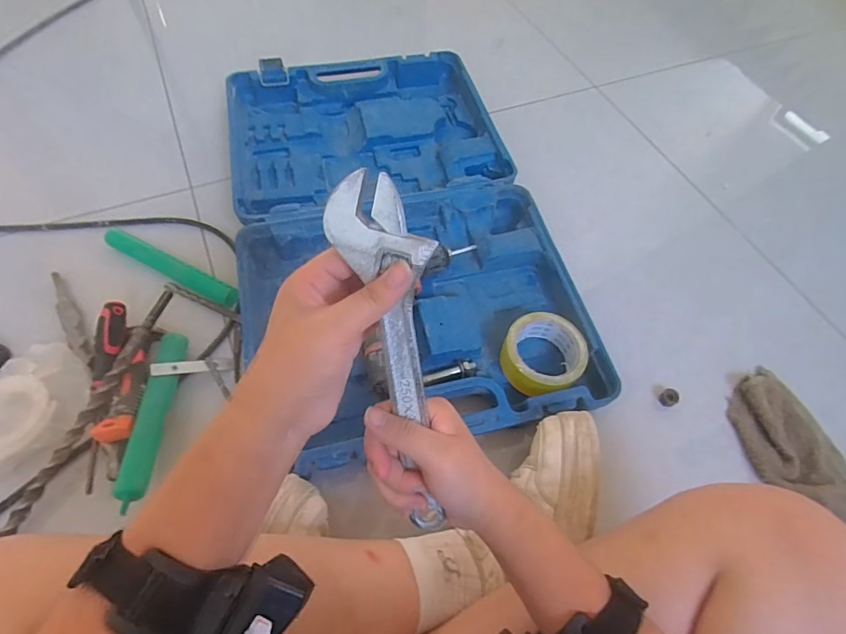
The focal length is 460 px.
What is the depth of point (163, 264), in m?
0.65
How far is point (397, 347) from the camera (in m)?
0.28
